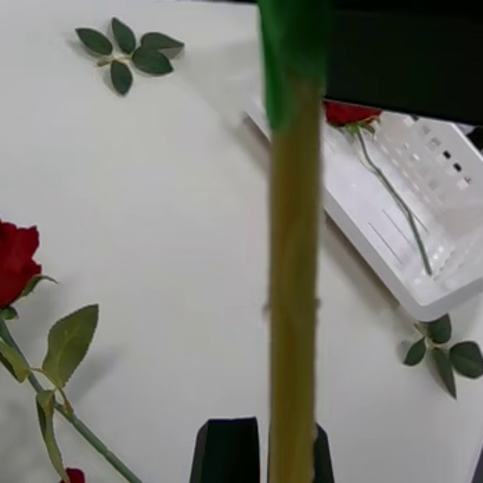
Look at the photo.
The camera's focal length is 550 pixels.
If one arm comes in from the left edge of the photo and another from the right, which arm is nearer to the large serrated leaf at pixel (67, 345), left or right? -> Left
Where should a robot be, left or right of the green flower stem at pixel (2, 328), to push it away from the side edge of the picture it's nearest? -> Left
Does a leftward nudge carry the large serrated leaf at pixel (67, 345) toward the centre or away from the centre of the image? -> Away from the centre
